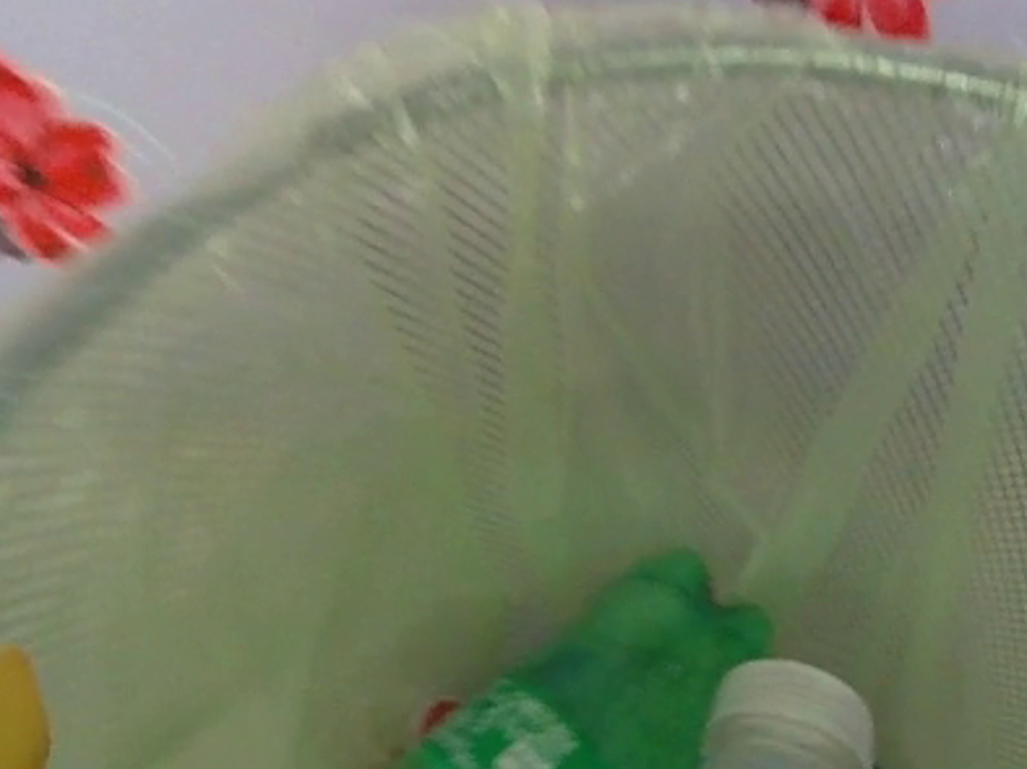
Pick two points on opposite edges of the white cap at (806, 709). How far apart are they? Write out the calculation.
Real size ≈ 4.0 cm
Edge pixels: (722, 680), (872, 733)
Apparent size = √((872 − 722)² + (733 − 680)²) = 159 px
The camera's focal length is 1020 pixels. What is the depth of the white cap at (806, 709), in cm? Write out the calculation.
Distance from the camera = focal length × real size / apparent size = 1020 × 4.0 / 159 = 25.7 cm
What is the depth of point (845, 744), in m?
0.253
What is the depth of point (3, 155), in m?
0.396
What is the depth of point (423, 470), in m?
0.238
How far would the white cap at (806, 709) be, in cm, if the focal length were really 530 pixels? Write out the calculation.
Distance from the camera = focal length × real size / apparent size = 530 × 4.0 / 159 = 13.3 cm
